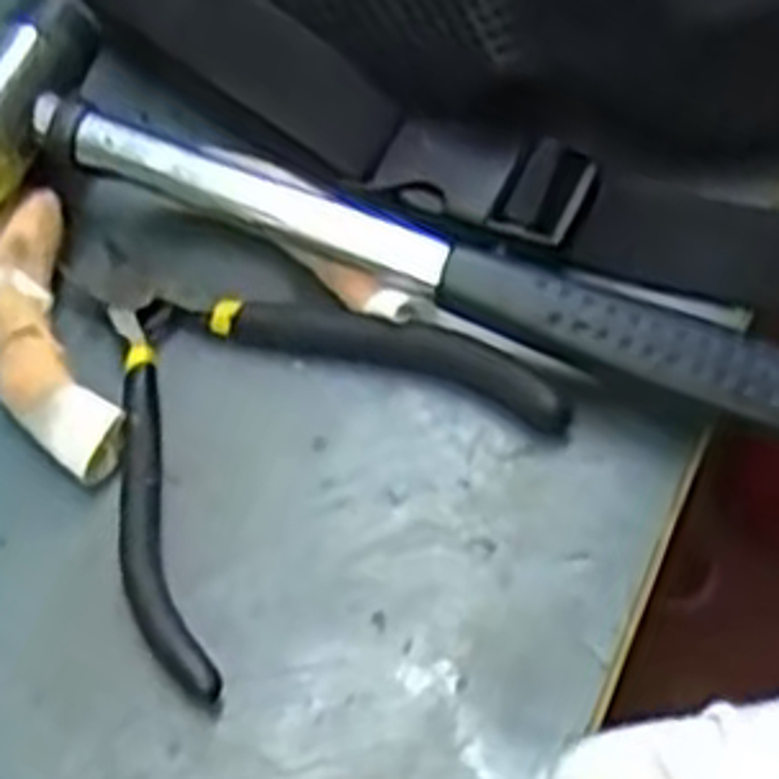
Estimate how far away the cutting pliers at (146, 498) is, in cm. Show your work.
Edges: (122, 425), (569, 425)
Real span across the line of sight ≈ 9.9 cm
Apparent span = 569 - 122 = 447 px
Focal length ≈ 1510 px
Distance from the camera = focal length * real span / apparent span = 1510 * 9.9 / 447 = 33.4 cm
